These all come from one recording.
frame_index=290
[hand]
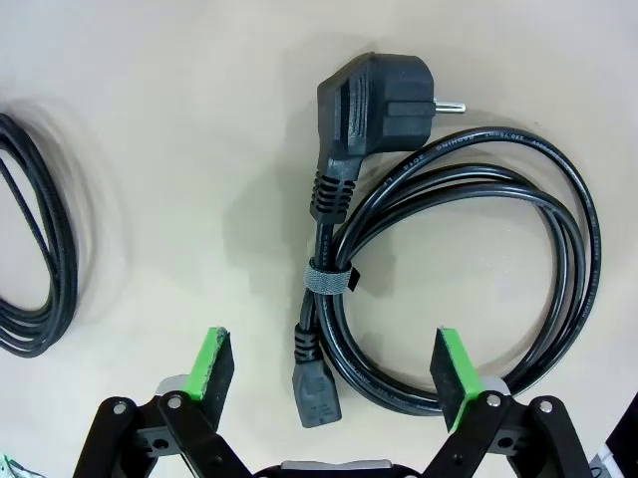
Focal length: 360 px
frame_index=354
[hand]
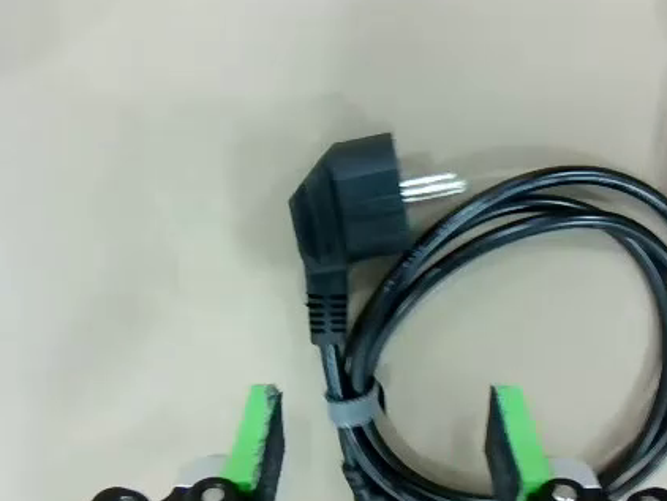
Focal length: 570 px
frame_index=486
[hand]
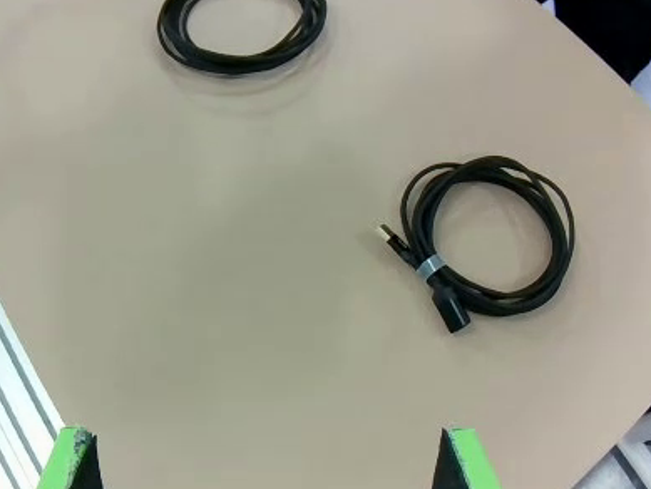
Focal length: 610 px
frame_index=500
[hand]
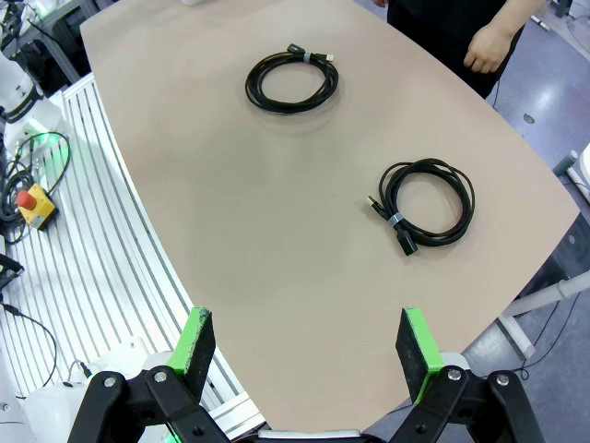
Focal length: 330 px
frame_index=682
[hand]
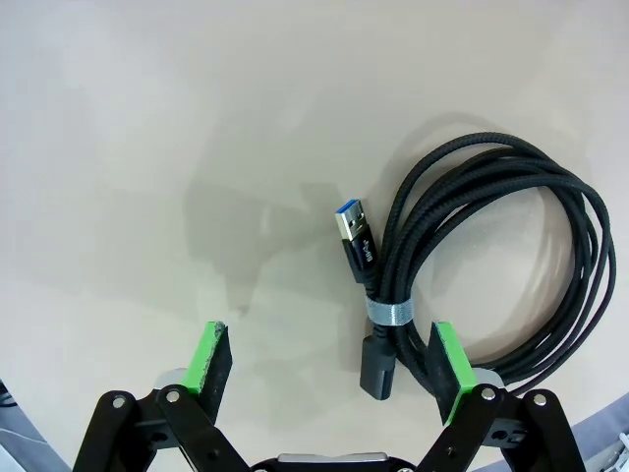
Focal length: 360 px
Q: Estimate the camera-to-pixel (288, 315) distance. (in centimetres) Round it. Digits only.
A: 16
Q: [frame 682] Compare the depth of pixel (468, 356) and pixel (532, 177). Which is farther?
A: pixel (468, 356)
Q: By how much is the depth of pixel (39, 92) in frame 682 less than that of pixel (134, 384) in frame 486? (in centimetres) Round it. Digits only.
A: 28
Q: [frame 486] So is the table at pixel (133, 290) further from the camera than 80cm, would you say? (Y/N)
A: N
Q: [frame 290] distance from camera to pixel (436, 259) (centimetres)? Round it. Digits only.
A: 17
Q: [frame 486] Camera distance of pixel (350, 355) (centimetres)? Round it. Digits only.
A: 42
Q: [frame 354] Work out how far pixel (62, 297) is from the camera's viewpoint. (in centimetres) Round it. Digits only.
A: 21
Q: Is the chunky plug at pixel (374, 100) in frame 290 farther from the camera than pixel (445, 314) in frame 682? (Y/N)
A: N
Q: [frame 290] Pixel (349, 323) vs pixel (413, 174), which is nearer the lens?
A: pixel (413, 174)
